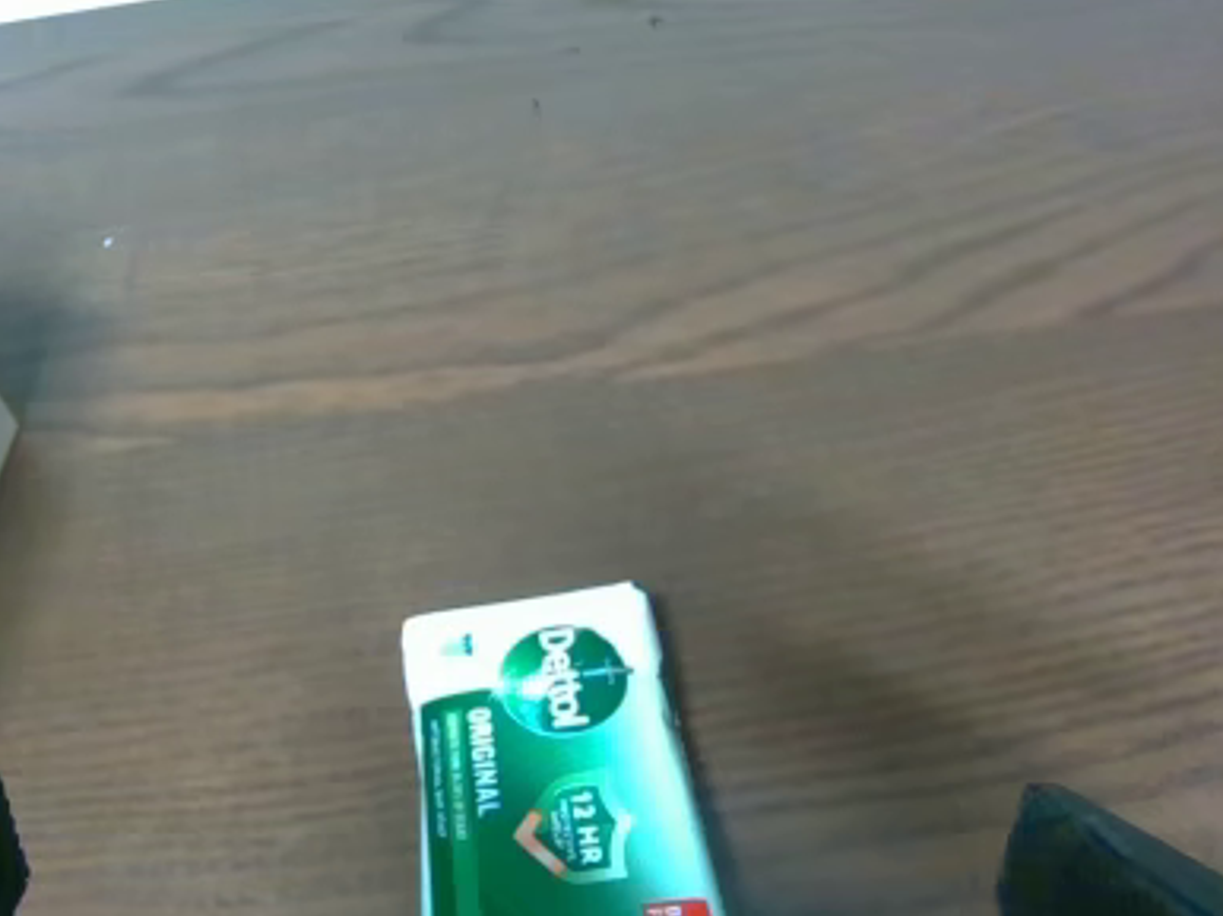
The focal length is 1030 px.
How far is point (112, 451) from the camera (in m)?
0.320
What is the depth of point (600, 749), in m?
0.205
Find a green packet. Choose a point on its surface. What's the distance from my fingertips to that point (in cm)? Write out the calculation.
Where the fingertips would meet: at (492, 864), depth ≈ 9.5 cm
Green packet: at (571, 901), depth ≈ 18.7 cm
Ahead = object depth - fingertip depth = 18.7 - 9.5 = 9.2 cm
Right of the fingertips ≈ 1.4 cm
Down from the fingertips ≈ 4.1 cm
Total distance = √(ahead² + right² + down²) = √(9.2² + 1.4² + 4.1²) = 10.2 cm
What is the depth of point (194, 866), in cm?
22.8
